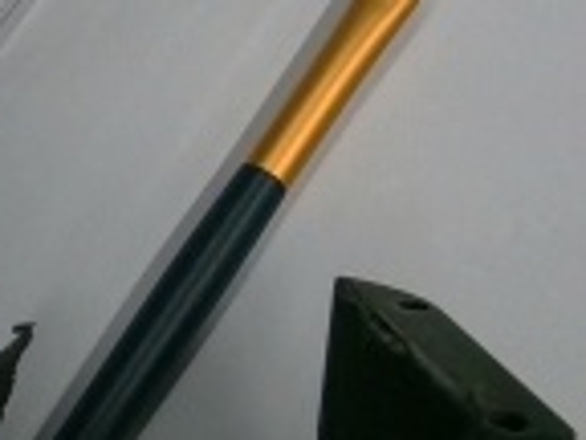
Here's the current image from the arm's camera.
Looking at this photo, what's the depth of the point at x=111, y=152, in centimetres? 12.7 cm
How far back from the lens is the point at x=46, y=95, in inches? 5.0 in
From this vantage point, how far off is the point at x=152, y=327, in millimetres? 116 mm
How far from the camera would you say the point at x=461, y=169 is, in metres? 0.141 m
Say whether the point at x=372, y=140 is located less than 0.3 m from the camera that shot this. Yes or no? yes
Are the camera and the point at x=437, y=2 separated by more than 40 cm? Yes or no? no
